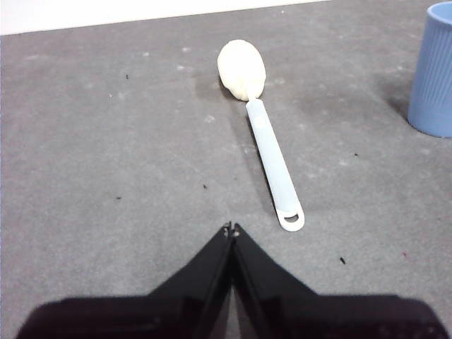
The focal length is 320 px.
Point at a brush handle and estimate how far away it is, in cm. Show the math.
Pixel: (287, 206)
Edges: (264, 168), (284, 161)
Size in the image = sqrt((284 - 264)^2 + (168 - 161)^2) = 21 px
Actual size: about 1.7 cm
Depth = focal length * actual size / size in the image = 320 * 1.7 / 21 = 25.9 cm
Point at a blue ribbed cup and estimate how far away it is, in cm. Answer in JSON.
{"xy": [431, 104], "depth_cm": 30.2}
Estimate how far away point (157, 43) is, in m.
0.552
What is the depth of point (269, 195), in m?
0.265
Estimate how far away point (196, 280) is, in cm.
8.6
